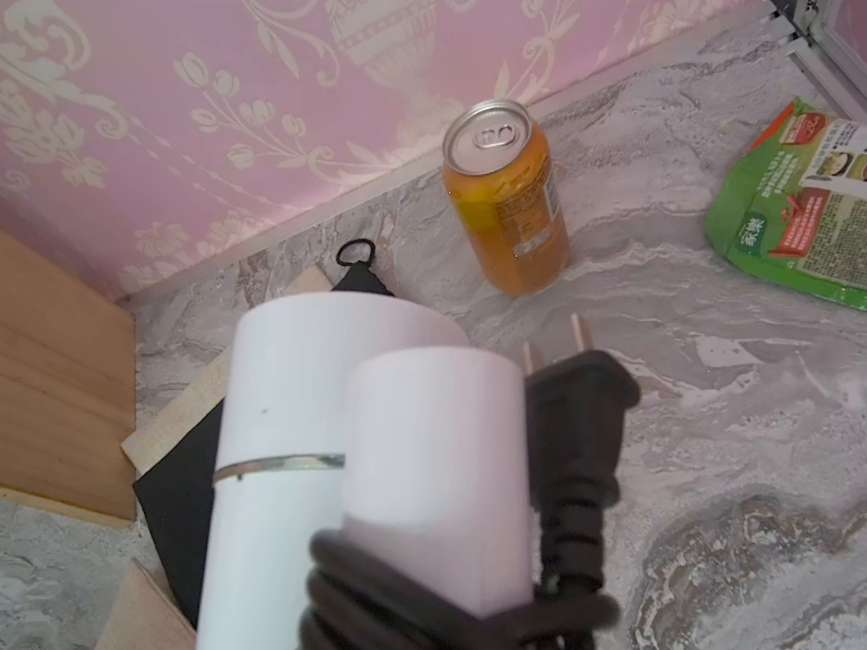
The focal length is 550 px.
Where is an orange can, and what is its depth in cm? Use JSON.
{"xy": [499, 182], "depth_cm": 30.9}
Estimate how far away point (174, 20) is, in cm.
38.2
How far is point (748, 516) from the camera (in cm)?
30.4
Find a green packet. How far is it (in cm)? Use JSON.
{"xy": [855, 213], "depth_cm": 32.8}
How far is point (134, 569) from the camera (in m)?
0.416
